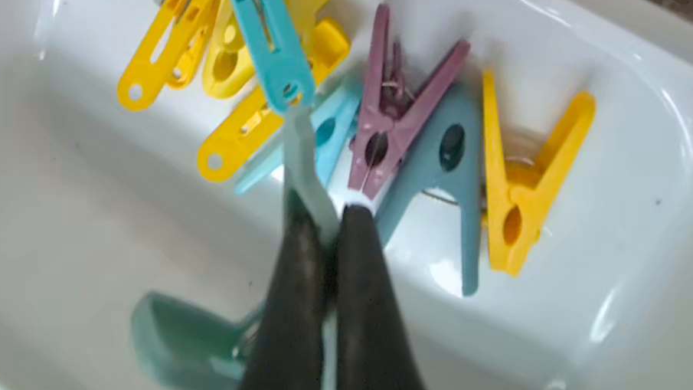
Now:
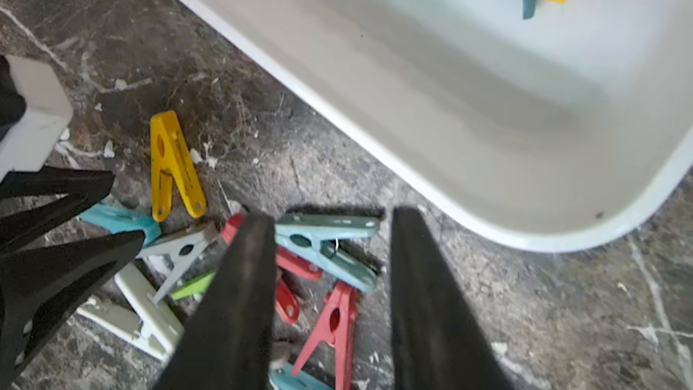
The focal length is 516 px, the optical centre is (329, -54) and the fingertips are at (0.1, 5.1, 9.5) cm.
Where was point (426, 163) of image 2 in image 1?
out of view
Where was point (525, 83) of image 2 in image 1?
[473, 352]
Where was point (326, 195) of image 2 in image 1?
out of view
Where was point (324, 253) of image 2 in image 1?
out of view
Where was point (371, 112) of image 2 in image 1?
out of view
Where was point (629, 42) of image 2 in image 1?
[608, 305]
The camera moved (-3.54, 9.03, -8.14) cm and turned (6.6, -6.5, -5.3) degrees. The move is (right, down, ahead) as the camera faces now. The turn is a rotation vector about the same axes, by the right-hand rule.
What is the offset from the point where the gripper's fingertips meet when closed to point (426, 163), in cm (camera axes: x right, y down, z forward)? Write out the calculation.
Match in image 1: out of view, so can't triangulate
Depth ≈ 19.0 cm
Right of the camera ≈ 3.6 cm
Down from the camera ≈ 7.5 cm
From the fingertips = (right, down, depth) - fingertips = (3.6, 7.5, 19.0) - (0.1, 5.1, 9.5) = (3.5, 2.4, 9.5) cm
If I closed now, would that point be between the fingertips? no
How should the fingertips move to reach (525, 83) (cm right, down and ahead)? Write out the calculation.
Match in image 1: (473, 352)
Lens distortion: small
With the camera's turn undone = (473, 352) rotated by (-6.6, 6.5, 5.3) degrees = (511, 494)
Disparity in y = 494 - 83 = 411 px
Pixels from centre = 494 - (-54) = 548 px
Depth = (focal length × move down - pixels from centre × move ahead) / disparity = (516 × 9.03 - 548 × (-8.14)) / 411 = (4659.48 - (-4460.72)) / 411 = 9120.2 / 411 = 22.2 cm
Right of the camera ≈ 8.5 cm
Down from the camera ≈ 5.5 cm
From the fingertips = (right, down, depth) - fingertips = (8.5, 5.5, 22.2) - (0.1, 5.1, 9.5) = (8.4, 0.4, 12.7) cm
If I closed now, would that point be between the fingertips? no
